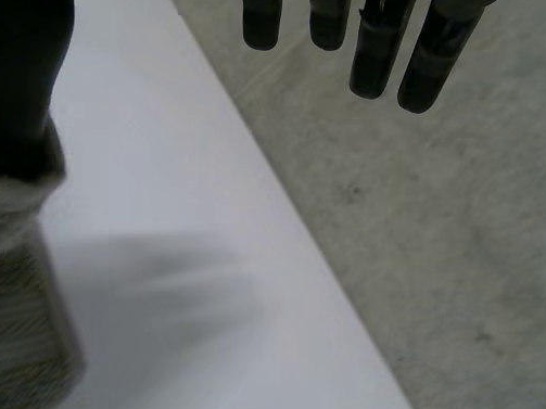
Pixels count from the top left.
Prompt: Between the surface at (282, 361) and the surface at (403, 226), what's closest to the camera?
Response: surface at (282, 361)

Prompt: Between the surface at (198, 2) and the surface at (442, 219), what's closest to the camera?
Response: surface at (442, 219)

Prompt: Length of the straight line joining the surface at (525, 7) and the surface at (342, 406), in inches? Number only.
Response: 16.5

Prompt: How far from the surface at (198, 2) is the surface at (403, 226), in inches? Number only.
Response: 17.6

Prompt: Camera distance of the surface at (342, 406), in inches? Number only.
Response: 14.9

